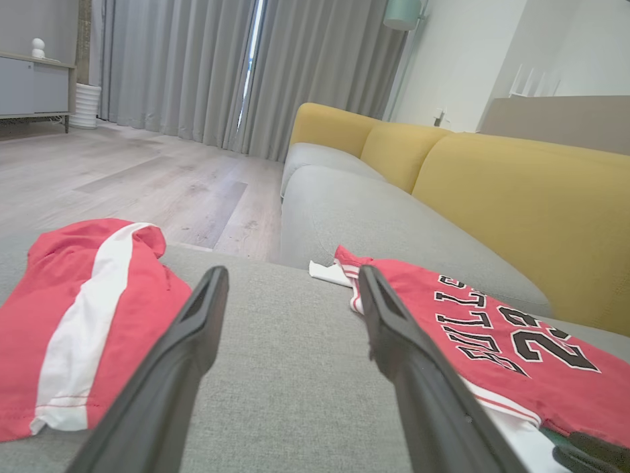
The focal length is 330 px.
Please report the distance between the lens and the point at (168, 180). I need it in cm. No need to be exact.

192 centimeters.

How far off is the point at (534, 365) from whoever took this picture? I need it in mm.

346 millimeters.

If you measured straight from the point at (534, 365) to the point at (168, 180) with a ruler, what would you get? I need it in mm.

1985 millimeters.

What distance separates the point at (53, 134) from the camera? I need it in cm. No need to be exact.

223 centimeters.

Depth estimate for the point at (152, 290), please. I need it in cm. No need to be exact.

24 centimeters.

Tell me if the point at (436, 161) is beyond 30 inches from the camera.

Yes.

